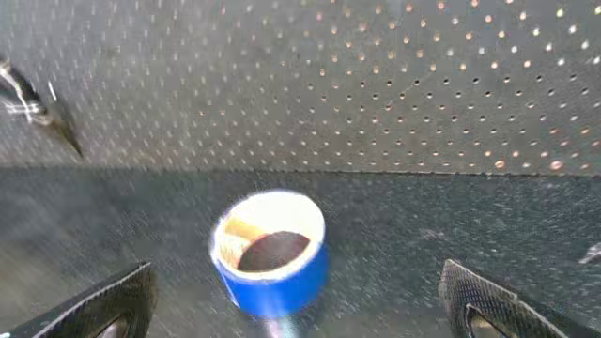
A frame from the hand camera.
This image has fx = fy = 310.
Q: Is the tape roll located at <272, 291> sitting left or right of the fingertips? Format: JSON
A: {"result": "left"}
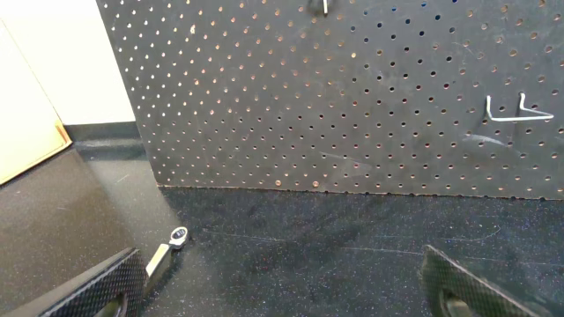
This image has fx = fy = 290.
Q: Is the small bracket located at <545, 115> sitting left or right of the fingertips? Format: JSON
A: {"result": "right"}
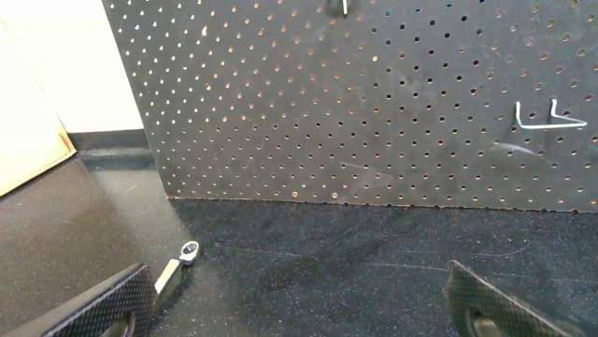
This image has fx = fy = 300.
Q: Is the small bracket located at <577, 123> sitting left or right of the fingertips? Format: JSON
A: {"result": "right"}
